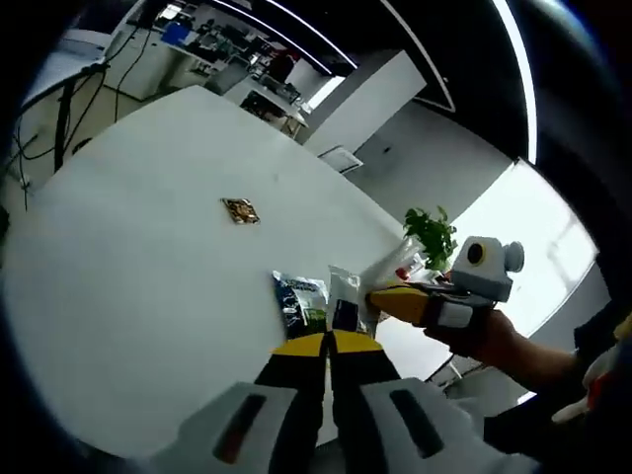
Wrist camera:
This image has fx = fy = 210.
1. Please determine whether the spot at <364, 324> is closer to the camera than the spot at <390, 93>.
yes
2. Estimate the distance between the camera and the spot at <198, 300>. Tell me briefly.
Around 0.7 ft.
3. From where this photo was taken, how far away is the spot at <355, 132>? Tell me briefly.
9.2 ft from the camera.
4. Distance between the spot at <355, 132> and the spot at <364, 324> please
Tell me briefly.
Best guess: 10.3 ft.
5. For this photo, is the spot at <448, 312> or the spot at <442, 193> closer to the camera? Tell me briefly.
The spot at <448, 312>, I think.
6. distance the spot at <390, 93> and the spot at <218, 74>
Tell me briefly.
Close to 7.6 ft.
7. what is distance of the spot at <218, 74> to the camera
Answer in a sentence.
The depth is 4.6 ft.
